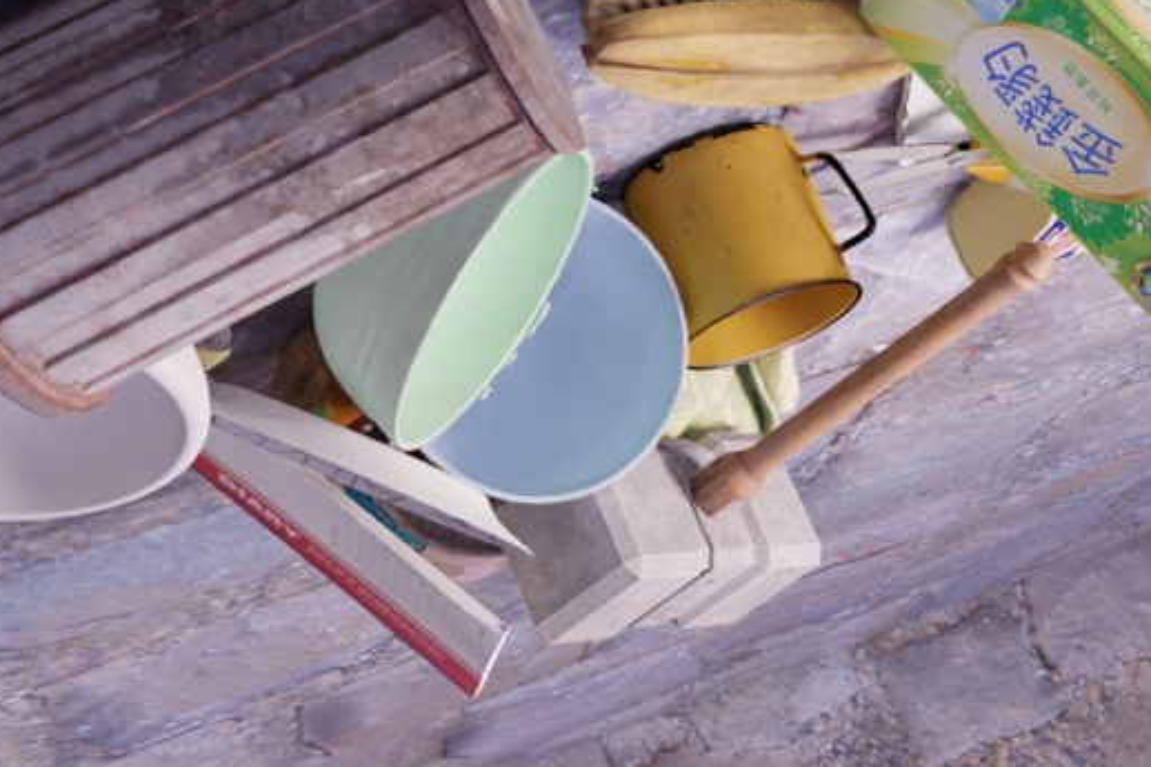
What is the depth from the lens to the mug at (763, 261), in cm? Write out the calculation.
Opposite edges: (712, 130), (803, 341)
Physical size parallel to the image plane ≈ 11.6 cm
Apparent size = √((803 - 712)² + (341 - 130)²) = 230 px
Focal length ≈ 2040 px
Distance = focal length · physical size / apparent size = 2040 · 11.6 / 230 = 102.9 cm
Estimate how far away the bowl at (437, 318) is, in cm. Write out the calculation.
Opposite edges: (316, 339), (595, 180)
Physical size parallel to the image plane ≈ 13.9 cm
Apparent size = √((595 - 316)² + (339 - 180)²) = 321 px
Distance = focal length · physical size / apparent size = 2040 · 13.9 / 321 = 88.3 cm
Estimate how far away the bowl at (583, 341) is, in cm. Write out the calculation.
Opposite edges: (654, 247), (488, 494)
Physical size parallel to the image plane ≈ 14.5 cm
Apparent size = √((654 - 488)² + (494 - 247)²) = 298 px
Distance = focal length · physical size / apparent size = 2040 · 14.5 / 298 = 99.3 cm
